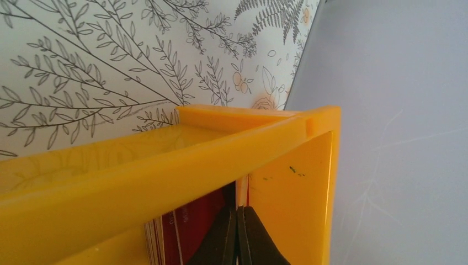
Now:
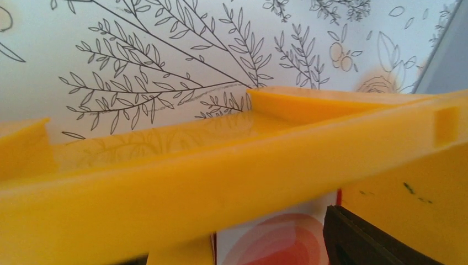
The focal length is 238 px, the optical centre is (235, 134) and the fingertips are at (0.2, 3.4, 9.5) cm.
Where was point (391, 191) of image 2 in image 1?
[282, 174]
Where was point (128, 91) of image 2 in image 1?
[69, 106]
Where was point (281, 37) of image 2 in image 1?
[199, 66]
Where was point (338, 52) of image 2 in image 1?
[238, 79]
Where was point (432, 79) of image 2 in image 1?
[293, 100]
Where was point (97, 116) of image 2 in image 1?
[33, 131]
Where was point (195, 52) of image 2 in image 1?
[132, 74]
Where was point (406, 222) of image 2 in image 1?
[292, 191]
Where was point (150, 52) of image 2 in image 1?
[91, 71]
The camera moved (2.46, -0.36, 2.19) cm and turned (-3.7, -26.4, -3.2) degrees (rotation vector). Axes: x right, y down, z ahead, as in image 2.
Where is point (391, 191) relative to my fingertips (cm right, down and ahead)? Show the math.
In image 1: (282, 174)
Lens distortion: small
With the camera's turn undone = (282, 174) rotated by (3.7, 26.4, 3.2) degrees = (414, 172)
Shift in x = 414 - 391 = 23 px
Pixels from centre = 414 - 235 = 179 px
Depth = (focal length * move right - pixels from centre * move ahead) / shift = (238 * 2.46 - 179 * 2.19) / 23 = (585.48 - 392.01) / 23 = 193.47 / 23 = 8.4 cm
Right of the camera = (x - centre x) * depth / focal length = (391 - 235) * 8.4 / 238 = 5.5 cm
Down from the camera = (y - centre y) * depth / focal length = (191 - 134) * 8.4 / 238 = 2.0 cm
Offset = (right, down, depth) - fingertips = (5.5, 2.0, 8.4) - (0.2, 3.4, 9.5) = (5.3, -1.4, -1.1) cm
Is that point where the fingertips would close? no
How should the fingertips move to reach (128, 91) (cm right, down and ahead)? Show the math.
In image 1: (69, 106)
Lens distortion: small
With the camera's turn undone = (69, 106) rotated by (3.7, 26.4, 3.2) degrees = (200, 91)
Shift in x = 200 - 128 = 72 px
Pixels from centre = 200 - 235 = -35 px
Depth = (focal length * move right - pixels from centre * move ahead) / shift = (238 * 2.46 - (-35) * 2.19) / 72 = (585.48 - (-76.65)) / 72 = 662.13 / 72 = 9.2 cm
Right of the camera = (x - centre x) * depth / focal length = (128 - 235) * 9.2 / 238 = -4.1 cm
Down from the camera = (y - centre y) * depth / focal length = (91 - 134) * 9.2 / 238 = -1.7 cm
Offset = (right, down, depth) - fingertips = (-4.1, -1.7, 9.2) - (0.2, 3.4, 9.5) = (-4.3, -5.1, -0.3) cm
Is that point where the fingertips would close? no
